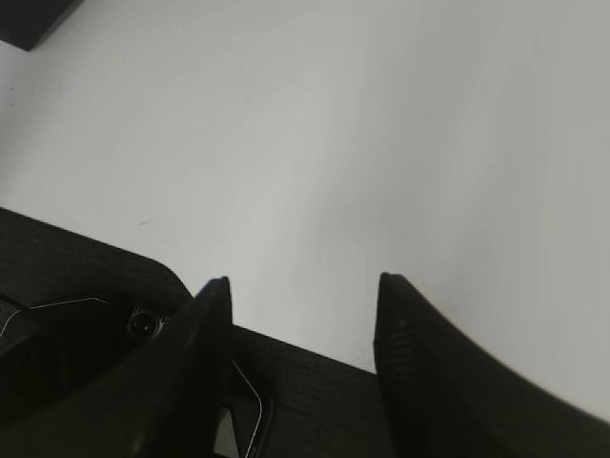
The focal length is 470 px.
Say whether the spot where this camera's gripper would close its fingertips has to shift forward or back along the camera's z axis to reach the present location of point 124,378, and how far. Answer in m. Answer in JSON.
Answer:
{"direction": "back", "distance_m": 0.046}

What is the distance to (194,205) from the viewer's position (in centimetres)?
35.8

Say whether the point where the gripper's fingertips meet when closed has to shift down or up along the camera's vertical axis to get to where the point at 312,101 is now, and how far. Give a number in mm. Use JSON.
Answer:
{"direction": "up", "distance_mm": 113}

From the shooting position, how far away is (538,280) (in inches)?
13.56

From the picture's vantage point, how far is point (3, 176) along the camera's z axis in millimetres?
363

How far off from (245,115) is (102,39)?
0.443ft

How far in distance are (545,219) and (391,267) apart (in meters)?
0.12

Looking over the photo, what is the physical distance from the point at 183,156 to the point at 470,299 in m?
0.24

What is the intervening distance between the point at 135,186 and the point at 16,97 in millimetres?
123

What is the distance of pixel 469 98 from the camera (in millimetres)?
372

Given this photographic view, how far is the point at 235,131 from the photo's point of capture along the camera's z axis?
369 mm

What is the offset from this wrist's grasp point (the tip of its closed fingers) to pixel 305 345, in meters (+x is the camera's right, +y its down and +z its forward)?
(0.000, 0.071, 0.216)

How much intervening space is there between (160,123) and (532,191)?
29.2 cm

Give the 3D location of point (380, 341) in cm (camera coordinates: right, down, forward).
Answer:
(1.8, 3.2, 11.5)

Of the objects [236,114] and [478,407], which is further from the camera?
[236,114]

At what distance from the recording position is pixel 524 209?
35.5 cm

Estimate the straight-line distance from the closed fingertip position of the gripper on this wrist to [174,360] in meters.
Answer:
0.05

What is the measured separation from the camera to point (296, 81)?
377 mm

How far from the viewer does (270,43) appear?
383 millimetres

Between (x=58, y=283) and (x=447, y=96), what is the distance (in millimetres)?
329

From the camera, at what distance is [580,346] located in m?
0.34

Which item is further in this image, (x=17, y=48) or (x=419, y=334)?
(x=17, y=48)

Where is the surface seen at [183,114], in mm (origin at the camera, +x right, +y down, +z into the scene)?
(-98, -77, 372)

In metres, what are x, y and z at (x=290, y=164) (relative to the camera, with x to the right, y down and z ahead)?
(-0.013, -0.037, 0.363)

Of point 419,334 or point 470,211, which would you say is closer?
point 419,334
